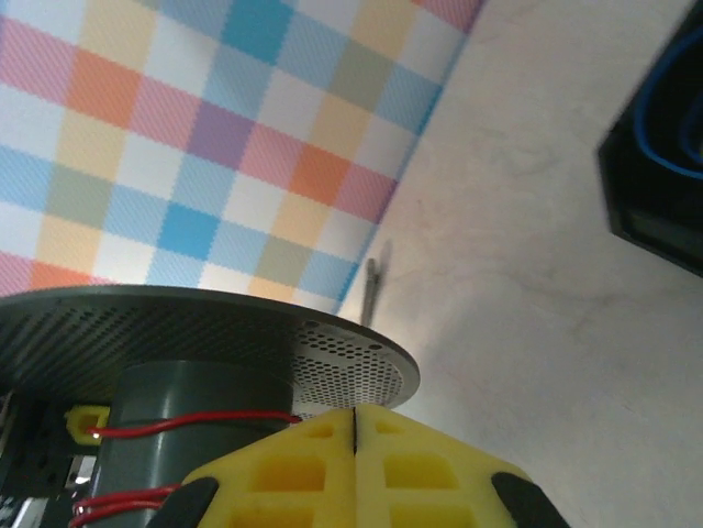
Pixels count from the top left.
### is the spot at 56,48 nearer to camera compared to the spot at 129,452
Return a boolean.
false

### is the spot at 153,459 nearer to camera compared to the spot at 575,74
Return a boolean.
true

### is the spot at 247,219 nearer to camera compared to the spot at 159,39
Return a boolean.
false

### Not the pixel distance, the real one: how far is the spot at 129,452 from the spot at 575,74?
18.6 inches

### Has the spot at 218,110 got more than 50 inches of space between it and the camera? Return a boolean.
false

### Find the real distance, not the image one, between the spot at 159,39 and the spot at 247,219.
11.8 inches

### Distance from the spot at 153,459 to the spot at 56,48?
26.4 inches

